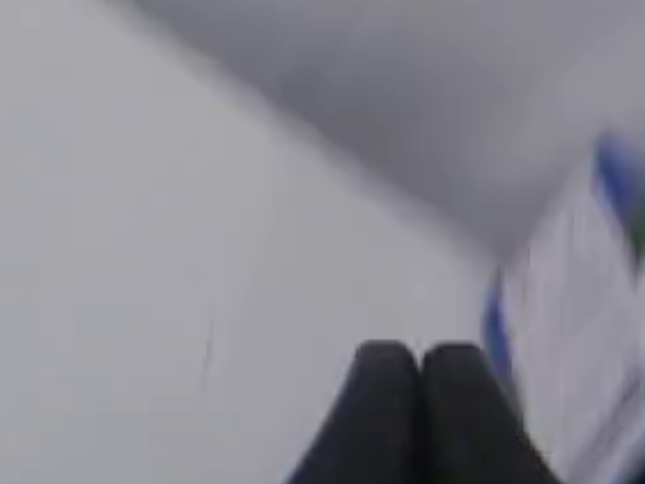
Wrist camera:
distance from camera to the surface at [249, 423]? [cm] Answer: 52.1
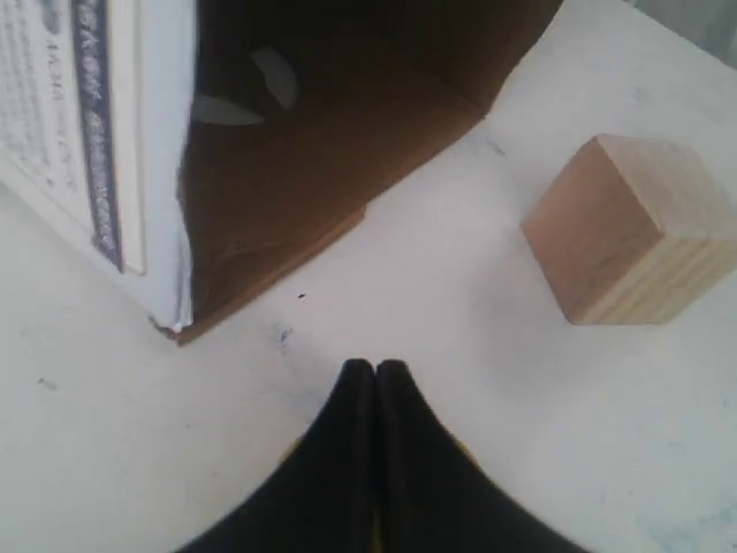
distance from camera to the cube at [628, 230]? [cm] Answer: 21.8
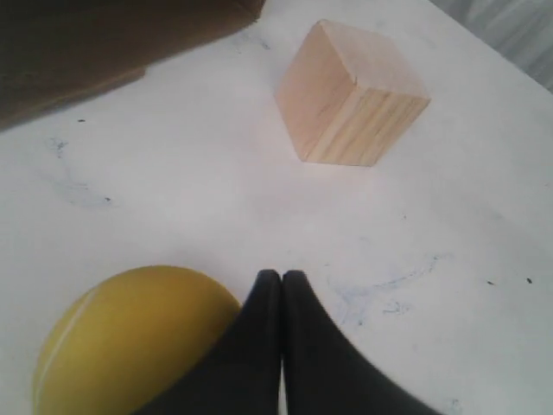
distance from camera to the cube at [350, 96]? [cm] Answer: 21.9
